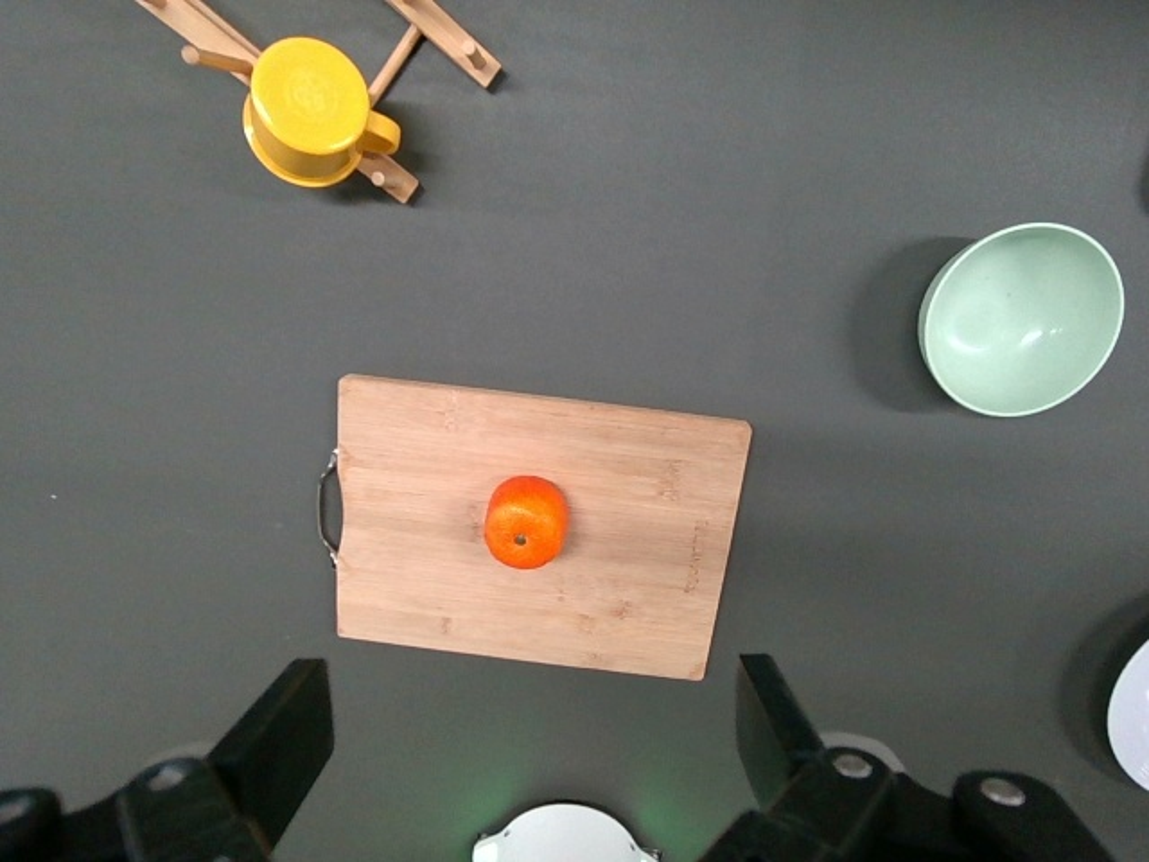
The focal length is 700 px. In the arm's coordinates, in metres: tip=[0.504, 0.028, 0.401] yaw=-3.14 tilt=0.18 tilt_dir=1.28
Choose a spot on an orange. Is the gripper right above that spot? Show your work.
Orange: pixel (525, 528)
Where the gripper would land: (592, 384)
Offset right in the image ≈ -0.049 m
Offset up in the image ≈ -0.094 m
Image right, in the arm's axes = (cos(yaw), sin(yaw)) = (cos(-3.14), sin(-3.14)) = (-1.000, -0.002)
Image up, in the arm's axes = (-sin(yaw), cos(yaw)) = (0.002, -1.000)
Move = offset right × image right + offset up × image up = -0.049 × (-1.000, -0.002) + (-0.094) × (0.002, -1.000) = (0.049, 0.094) m
Target = tip + move = (0.504, 0.028) + (0.049, 0.094) = (0.553, 0.122) m
Length of the move = √(0.049² + 0.094²) = 0.106 m
Lined up (within 0.02 m)? 0.106 ≥ 0.02, so no
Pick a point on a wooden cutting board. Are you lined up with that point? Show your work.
Wooden cutting board: pixel (623, 602)
Where the gripper would land: (592, 384)
Offset right in the image ≈ 0.024 m
Offset up in the image ≈ -0.189 m
Image right, in the arm's axes = (cos(yaw), sin(yaw)) = (cos(-3.14), sin(-3.14)) = (-1.000, -0.002)
Image up, in the arm's axes = (-sin(yaw), cos(yaw)) = (0.002, -1.000)
Move = offset right × image right + offset up × image up = 0.024 × (-1.000, -0.002) + (-0.189) × (0.002, -1.000) = (-0.024, 0.189) m
Target = tip + move = (0.504, 0.028) + (-0.024, 0.189) = (0.480, 0.217) m
Length of the move = √((-0.024)² + 0.189²) = 0.191 m
Lined up (within 0.02 m)? 0.191 ≥ 0.02, so no
